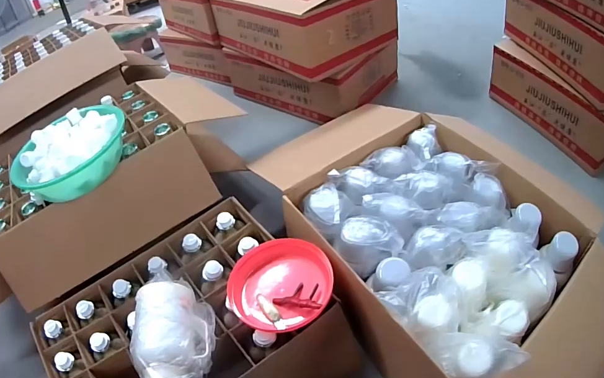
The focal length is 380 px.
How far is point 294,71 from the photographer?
4.710 ft

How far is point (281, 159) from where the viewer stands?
1.135 metres

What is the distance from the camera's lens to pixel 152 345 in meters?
0.648

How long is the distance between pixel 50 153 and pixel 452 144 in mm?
1191

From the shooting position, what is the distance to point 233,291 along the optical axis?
2.708 feet

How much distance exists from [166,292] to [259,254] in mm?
233

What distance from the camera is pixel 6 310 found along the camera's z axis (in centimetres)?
96.7

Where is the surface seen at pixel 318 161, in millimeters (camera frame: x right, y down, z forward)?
(45, -74, 1044)

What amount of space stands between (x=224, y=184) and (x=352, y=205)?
687mm

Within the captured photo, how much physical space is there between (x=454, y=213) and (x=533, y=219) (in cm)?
22.7

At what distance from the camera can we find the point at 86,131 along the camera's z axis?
0.935 metres

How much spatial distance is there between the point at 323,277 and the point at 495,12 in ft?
9.164

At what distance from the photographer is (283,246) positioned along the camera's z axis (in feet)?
2.875

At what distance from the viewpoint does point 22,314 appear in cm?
97.8

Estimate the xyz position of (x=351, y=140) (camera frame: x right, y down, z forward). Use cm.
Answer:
(14.6, -14.0, 110.4)

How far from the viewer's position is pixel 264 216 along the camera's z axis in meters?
1.238

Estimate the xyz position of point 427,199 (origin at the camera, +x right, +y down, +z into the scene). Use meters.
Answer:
(0.329, 0.028, 0.957)

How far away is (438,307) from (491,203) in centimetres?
36.7
